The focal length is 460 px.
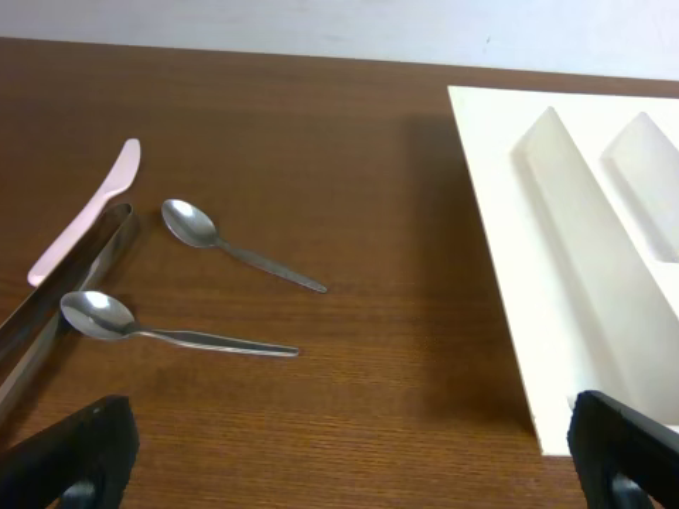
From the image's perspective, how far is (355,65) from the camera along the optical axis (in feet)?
1.866

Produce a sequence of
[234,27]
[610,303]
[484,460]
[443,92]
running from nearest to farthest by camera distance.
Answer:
[484,460] < [610,303] < [443,92] < [234,27]

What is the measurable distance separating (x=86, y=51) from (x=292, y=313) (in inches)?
19.55

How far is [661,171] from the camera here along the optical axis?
0.369 metres

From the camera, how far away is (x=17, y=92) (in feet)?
1.626

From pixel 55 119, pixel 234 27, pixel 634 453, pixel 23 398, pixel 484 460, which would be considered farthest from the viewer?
pixel 234 27

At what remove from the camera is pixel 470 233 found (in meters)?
0.347

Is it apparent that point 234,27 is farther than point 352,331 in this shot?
Yes

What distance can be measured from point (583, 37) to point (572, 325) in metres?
0.428

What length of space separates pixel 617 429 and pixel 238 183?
0.349 meters

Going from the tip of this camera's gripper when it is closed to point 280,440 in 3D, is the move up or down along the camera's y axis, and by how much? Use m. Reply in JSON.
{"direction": "down", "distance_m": 0.060}

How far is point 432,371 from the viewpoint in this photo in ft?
0.860

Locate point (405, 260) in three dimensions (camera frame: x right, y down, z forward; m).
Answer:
(0.047, 0.005, 0.325)

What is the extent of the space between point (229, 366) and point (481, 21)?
498 millimetres

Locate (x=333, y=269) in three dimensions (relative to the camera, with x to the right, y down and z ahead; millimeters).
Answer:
(-4, 10, 317)

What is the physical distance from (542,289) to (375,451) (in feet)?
0.521

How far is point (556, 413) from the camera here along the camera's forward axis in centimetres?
19.0

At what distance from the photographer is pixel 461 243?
0.339 metres

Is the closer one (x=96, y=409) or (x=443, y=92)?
(x=96, y=409)

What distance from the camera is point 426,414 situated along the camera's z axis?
0.243 m

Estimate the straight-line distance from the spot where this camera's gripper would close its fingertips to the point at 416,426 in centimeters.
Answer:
15.8

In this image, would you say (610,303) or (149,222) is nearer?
(610,303)

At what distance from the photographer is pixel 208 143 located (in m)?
0.430

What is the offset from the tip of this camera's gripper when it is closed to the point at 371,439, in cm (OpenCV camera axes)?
(1.4, 6.0, 13.8)

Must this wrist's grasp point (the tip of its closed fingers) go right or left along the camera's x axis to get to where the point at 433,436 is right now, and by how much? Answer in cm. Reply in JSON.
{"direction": "right", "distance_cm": 4.6}

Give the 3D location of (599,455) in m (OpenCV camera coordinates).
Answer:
(0.049, 0.038, 0.084)

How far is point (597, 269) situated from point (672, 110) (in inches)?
8.10
